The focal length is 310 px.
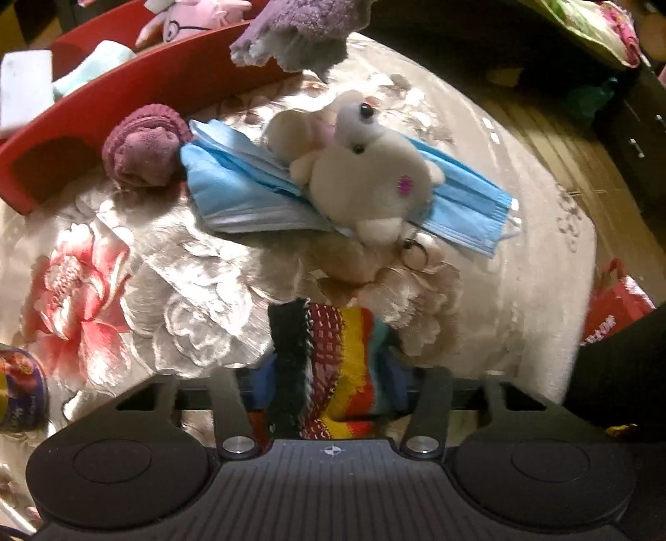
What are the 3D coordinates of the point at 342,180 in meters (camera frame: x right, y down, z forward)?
(0.006, -0.054, 0.163)

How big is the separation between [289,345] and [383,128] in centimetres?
13.0

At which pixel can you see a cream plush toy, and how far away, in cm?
(366, 183), 16.1 cm

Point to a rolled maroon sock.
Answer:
(143,150)

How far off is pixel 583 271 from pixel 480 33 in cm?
64.3

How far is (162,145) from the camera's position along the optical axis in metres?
0.149

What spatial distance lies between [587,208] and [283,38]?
3.291ft

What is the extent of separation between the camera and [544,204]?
0.821 ft

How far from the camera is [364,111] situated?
0.499ft

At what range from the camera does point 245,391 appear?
0.086m

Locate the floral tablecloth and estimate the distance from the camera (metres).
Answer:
(187, 291), 0.162 metres

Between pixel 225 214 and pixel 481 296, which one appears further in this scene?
pixel 481 296

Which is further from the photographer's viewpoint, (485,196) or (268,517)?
(485,196)

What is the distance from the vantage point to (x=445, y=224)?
20.2 centimetres

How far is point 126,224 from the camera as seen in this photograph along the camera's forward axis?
168mm

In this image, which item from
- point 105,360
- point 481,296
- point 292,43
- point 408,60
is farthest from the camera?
point 408,60

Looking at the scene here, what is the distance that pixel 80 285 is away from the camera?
0.149m

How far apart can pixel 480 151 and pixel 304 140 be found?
179 millimetres

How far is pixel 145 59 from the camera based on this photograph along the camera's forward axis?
13.7 cm

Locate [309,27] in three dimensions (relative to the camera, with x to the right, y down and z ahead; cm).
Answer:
(-0.8, -8.6, 7.9)
